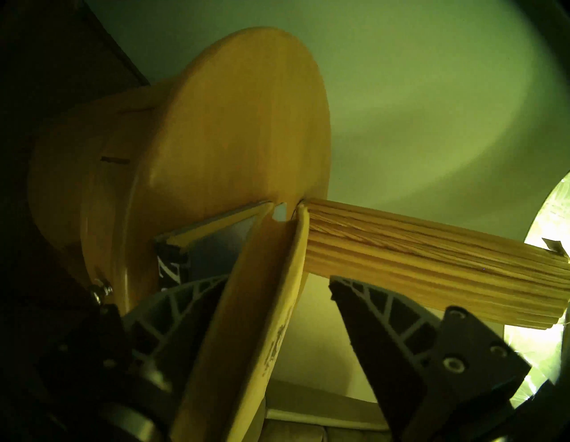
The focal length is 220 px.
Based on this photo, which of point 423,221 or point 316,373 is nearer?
point 423,221

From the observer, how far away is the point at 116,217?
10.2cm

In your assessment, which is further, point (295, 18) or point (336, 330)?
point (336, 330)

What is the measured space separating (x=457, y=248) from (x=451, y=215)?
700 millimetres

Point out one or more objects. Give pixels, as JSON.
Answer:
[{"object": "yellow book", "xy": [256, 309]}]

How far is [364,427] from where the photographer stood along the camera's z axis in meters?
0.501

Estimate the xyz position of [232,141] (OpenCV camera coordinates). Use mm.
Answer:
(-38, -59, 159)

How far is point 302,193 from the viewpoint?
0.338 metres

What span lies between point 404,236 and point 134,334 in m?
0.283

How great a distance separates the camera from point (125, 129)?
0.529ft

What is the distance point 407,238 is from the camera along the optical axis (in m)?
0.259

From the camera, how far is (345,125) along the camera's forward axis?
55.6 cm

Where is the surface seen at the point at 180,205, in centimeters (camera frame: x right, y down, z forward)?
(-6.2, -0.8, 12.7)

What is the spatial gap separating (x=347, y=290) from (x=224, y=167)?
118 millimetres

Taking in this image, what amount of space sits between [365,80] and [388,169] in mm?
323

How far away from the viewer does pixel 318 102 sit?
317mm

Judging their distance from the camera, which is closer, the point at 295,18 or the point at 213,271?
the point at 213,271

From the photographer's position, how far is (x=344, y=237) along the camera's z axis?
0.284 meters
